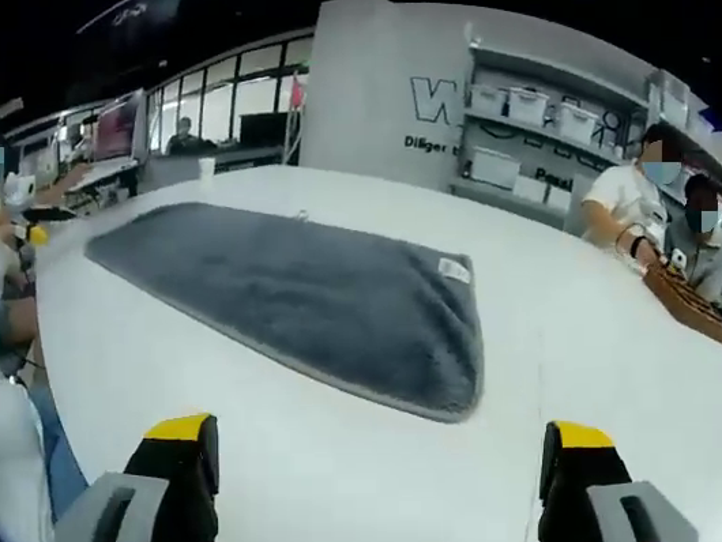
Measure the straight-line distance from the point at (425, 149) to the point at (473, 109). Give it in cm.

About 75.8 cm apart.

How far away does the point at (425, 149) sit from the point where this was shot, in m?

Approximately 2.576 m.

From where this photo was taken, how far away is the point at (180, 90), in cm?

420.4 cm or so.

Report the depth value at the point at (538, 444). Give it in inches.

6.7 in, roughly.

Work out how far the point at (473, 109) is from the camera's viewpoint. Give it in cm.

Its depth is about 185.9 cm.

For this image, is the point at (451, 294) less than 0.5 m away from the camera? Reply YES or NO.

YES.

